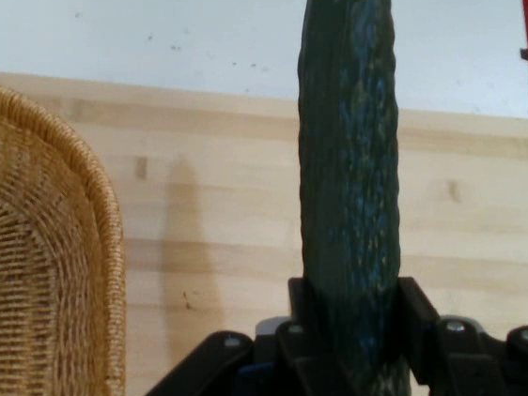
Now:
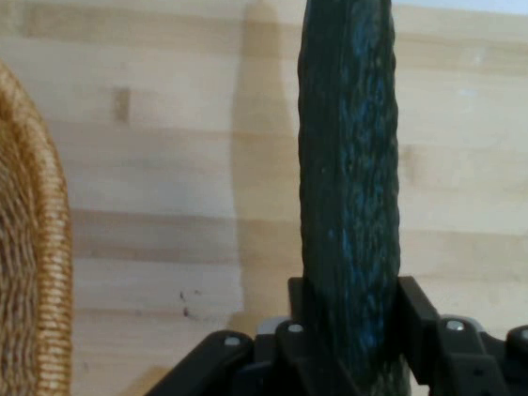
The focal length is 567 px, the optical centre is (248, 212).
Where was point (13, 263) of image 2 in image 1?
[71, 270]
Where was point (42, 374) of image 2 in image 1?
[111, 315]
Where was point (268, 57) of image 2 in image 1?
[243, 136]
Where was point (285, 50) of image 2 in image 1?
[254, 131]
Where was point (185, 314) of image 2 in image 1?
[187, 307]
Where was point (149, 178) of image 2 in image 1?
[162, 216]
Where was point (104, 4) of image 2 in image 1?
[128, 100]
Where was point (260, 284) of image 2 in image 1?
[240, 287]
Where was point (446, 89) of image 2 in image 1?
hidden
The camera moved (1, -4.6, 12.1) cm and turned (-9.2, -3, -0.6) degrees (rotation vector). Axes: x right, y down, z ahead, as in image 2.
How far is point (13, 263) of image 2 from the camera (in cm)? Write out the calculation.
Match in image 1: (71, 270)
Lens distortion: small
With the camera's turn undone = (71, 270) rotated by (9.2, 3, 0.6) degrees = (104, 177)
Parallax in x = 104 - 13 = 91 px
Pixels from centre = 104 - 248 = -144 px
Depth = (focal length * move right - pixels from centre * move ahead) / parallax = (567 * 1 - (-144) * 12.1) / 91 = (567 - (-1742.4)) / 91 = 2309.4 / 91 = 25.4 cm
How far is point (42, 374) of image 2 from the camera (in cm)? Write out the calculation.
Match in image 1: (111, 315)
Lens distortion: small
With the camera's turn undone = (111, 315) rotated by (9.2, 3, 0.6) degrees = (143, 221)
Parallax in y = 221 - 374 = -153 px
Pixels from centre = 221 - 212 = 9 px
Depth = (focal length * move down - pixels from centre * move ahead) / parallax = (567 * (-4.6) - 9 * 12.1) / (-153) = (-2608.2 - 108.9) / (-153) = -2717.1 / (-153) = 17.8 cm
